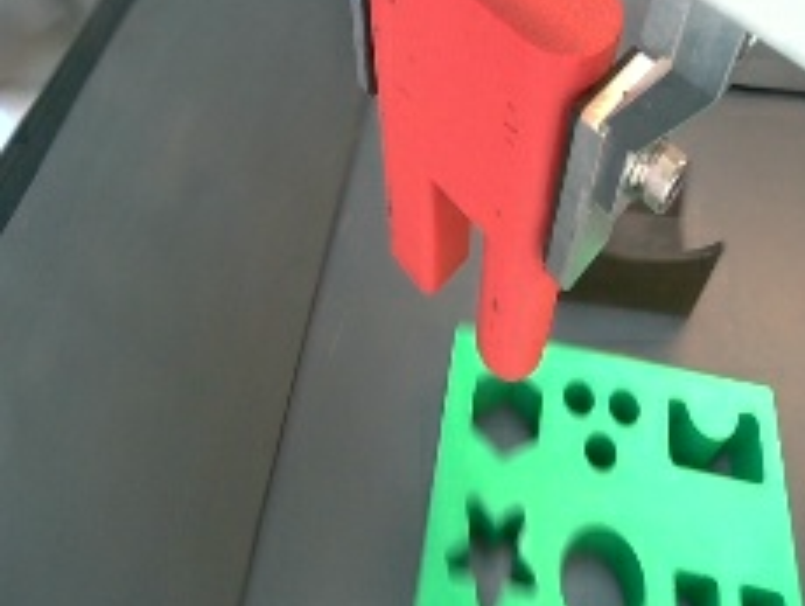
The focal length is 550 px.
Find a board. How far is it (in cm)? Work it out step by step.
Position in the image: (603, 527)
Edges: (428, 514), (789, 514)
Apparent span = 789 - 428 = 361 px
Actual span ≈ 23.3 cm
Distance from the camera = focal length × actual span / apparent span = 550 × 23.3 / 361 = 35.5 cm
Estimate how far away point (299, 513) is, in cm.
40.9
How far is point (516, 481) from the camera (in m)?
0.364
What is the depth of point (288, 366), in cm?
44.7
